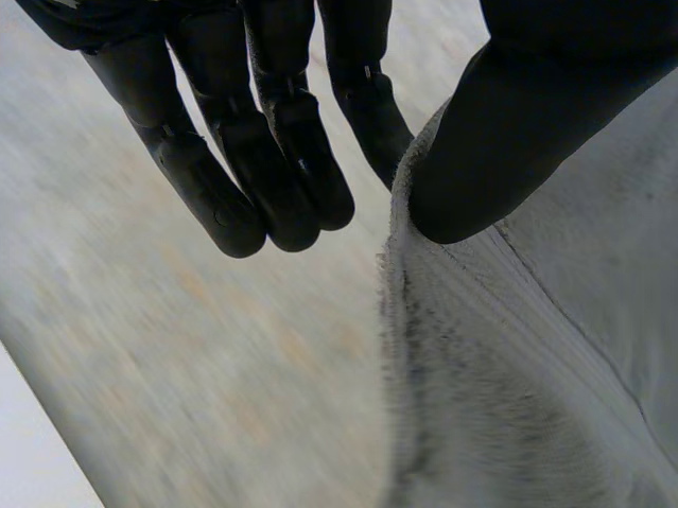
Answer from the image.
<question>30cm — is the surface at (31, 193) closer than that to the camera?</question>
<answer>nope</answer>
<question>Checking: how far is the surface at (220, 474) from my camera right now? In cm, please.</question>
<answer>Estimated at 46.1cm.</answer>
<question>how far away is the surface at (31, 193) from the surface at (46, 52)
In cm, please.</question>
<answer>That's roughly 22.3cm.</answer>
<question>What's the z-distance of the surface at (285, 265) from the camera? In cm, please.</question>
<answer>Somewhere near 52.8cm.</answer>
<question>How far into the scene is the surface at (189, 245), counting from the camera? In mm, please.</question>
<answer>540mm or so.</answer>
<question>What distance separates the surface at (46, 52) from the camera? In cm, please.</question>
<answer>Close to 61.0cm.</answer>
